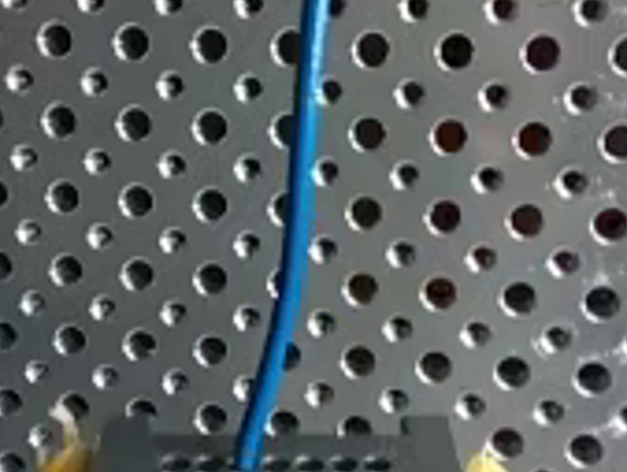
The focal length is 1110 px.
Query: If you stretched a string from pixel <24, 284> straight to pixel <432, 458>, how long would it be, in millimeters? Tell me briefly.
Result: Taking depth into account, pixel <24, 284> and pixel <432, 458> are 203 mm apart.
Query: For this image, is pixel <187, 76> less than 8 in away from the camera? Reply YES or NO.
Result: NO.
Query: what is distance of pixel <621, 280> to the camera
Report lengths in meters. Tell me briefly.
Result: Pixel <621, 280> lies at roughly 0.282 m from the camera.
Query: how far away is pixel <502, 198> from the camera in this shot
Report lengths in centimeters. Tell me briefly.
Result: The range from the camera to pixel <502, 198> is 28.1 cm.
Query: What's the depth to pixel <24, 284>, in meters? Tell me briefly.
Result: Pixel <24, 284> lies at roughly 0.302 m from the camera.
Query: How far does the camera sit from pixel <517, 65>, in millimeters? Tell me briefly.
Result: The z-distance from the camera to pixel <517, 65> is 274 mm.
